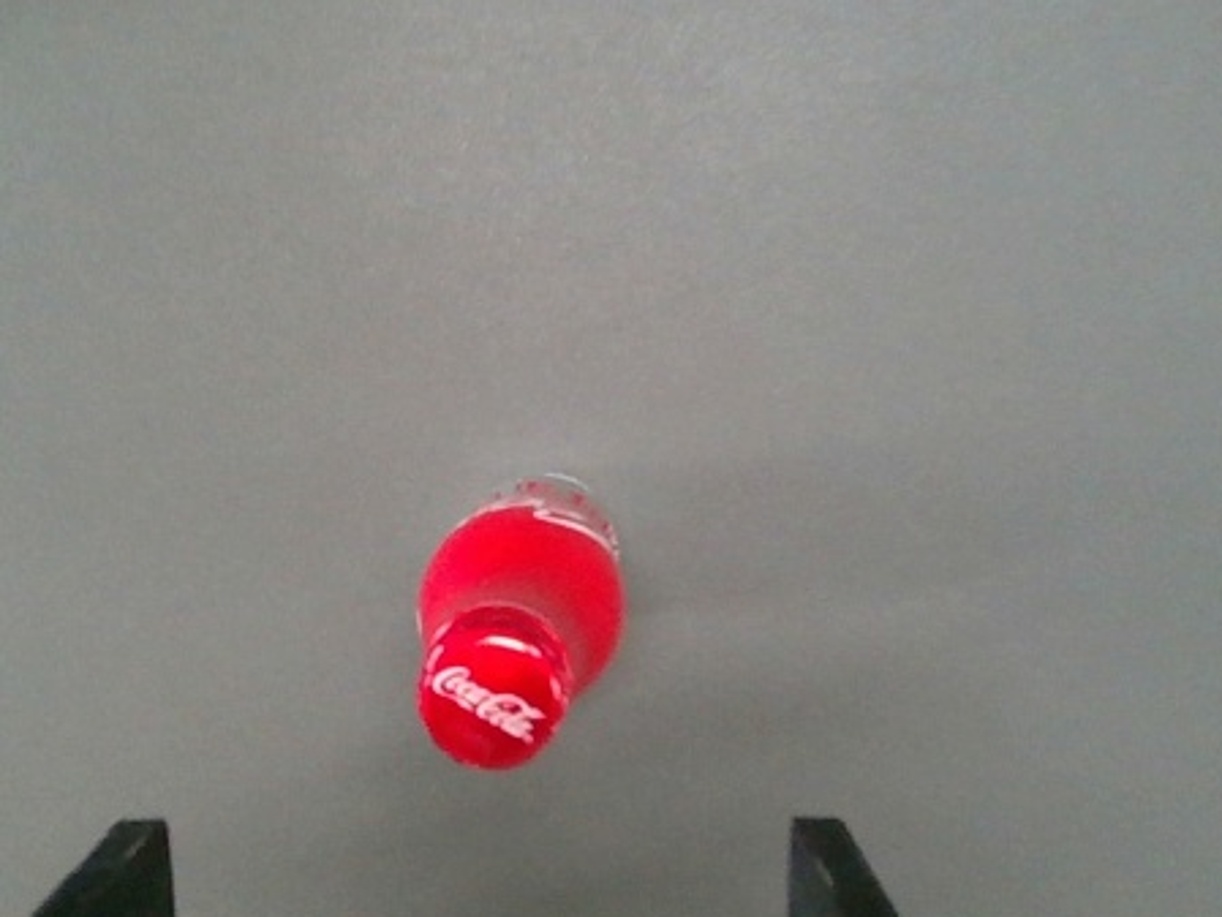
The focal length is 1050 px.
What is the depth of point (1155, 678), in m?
0.357
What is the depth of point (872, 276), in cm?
35.2
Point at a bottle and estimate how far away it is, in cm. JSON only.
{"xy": [518, 586], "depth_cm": 21.1}
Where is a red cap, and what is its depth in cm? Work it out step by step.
Position in the image: (496, 695)
Opposite edges: (493, 608), (493, 768)
Size in the image = 768 − 608 = 160 px
True size ≈ 2.8 cm
Distance = focal length × true size / size in the image = 1050 × 2.8 / 160 = 18.4 cm
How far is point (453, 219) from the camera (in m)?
0.358
